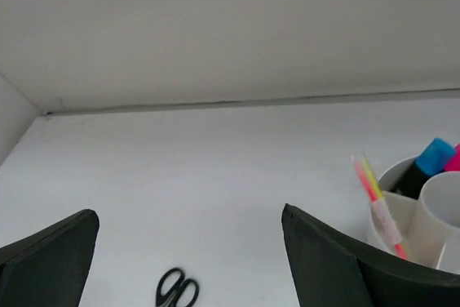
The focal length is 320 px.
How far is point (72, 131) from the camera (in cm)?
79.5
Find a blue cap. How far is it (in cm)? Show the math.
Pixel: (437, 154)
Edge pixels: (426, 149), (444, 165)
Span in pixels = √((444 - 426)² + (165 - 149)²) = 24 px
True span ≈ 2.3 cm
Depth = focal length · true span / span in pixels = 320 · 2.3 / 24 = 30.7 cm
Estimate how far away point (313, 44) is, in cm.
50.8
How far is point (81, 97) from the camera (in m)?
0.818
